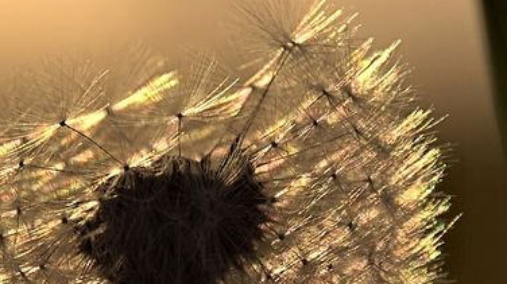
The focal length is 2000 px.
lens-to-pixel column 122, row 216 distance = 16.7cm.
proximity winner pixel column 498, row 18 vs the seed head center = Pixel column 498, row 18.
pixel column 281, row 171 camera depth = 17.5cm.
pixel column 236, row 139 range from camera = 17.1cm.
